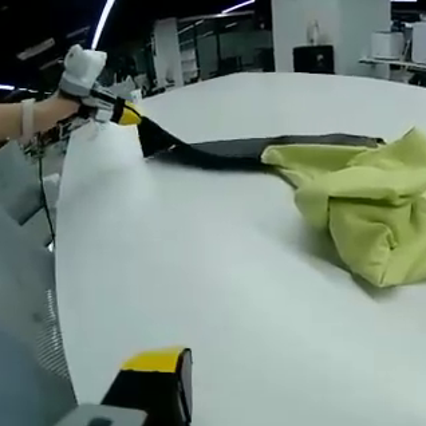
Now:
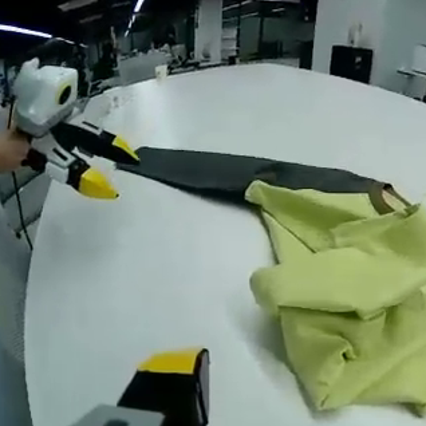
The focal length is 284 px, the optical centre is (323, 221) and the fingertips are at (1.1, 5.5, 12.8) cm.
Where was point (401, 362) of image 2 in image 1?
out of view
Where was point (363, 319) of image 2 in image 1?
[395, 205]
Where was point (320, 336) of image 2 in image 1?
[365, 224]
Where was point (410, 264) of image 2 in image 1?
[418, 168]
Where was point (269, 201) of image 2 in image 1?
[285, 158]
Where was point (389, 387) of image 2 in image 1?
out of view
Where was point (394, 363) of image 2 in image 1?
[425, 245]
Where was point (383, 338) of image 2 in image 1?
[411, 228]
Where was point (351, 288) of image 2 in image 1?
[380, 180]
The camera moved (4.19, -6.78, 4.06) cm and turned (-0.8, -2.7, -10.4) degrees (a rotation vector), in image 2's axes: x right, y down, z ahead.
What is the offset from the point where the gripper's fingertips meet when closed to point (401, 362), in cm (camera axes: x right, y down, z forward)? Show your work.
In image 1: out of view, so can't triangulate
Depth ≈ 17.6 cm
Right of the camera ≈ 5.5 cm
Down from the camera ≈ 9.9 cm
Offset = (right, down, depth) - fingertips = (5.5, 9.9, 17.6) - (1.1, 5.5, 12.8) = (4.4, 4.4, 4.8) cm
Would closing now pinch that exact spot? no
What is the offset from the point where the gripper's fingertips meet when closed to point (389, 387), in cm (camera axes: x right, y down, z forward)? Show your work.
In image 1: out of view, so can't triangulate
Depth ≈ 16.2 cm
Right of the camera ≈ 4.4 cm
Down from the camera ≈ 11.1 cm
Offset = (right, down, depth) - fingertips = (4.4, 11.1, 16.2) - (1.1, 5.5, 12.8) = (3.3, 5.6, 3.4) cm
Would closing now pinch that exact spot? no
